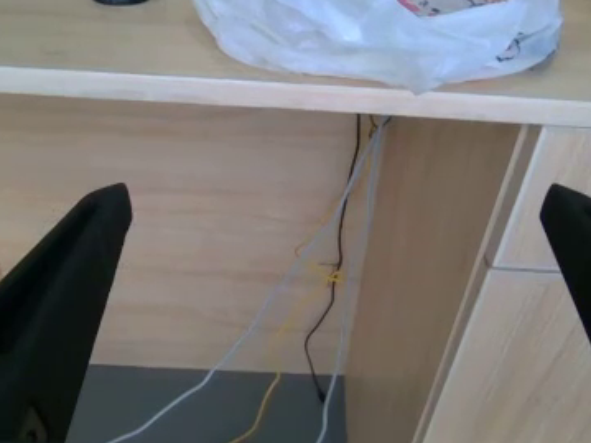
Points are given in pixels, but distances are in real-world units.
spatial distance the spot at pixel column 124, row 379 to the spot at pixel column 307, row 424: 44.1cm
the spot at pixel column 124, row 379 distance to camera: 127.9cm
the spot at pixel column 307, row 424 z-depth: 120.5cm
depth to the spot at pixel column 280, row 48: 33.7cm
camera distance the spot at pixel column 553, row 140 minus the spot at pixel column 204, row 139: -54.7cm
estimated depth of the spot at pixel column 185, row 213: 102.7cm
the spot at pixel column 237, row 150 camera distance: 93.5cm
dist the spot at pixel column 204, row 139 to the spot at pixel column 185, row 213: 17.0cm
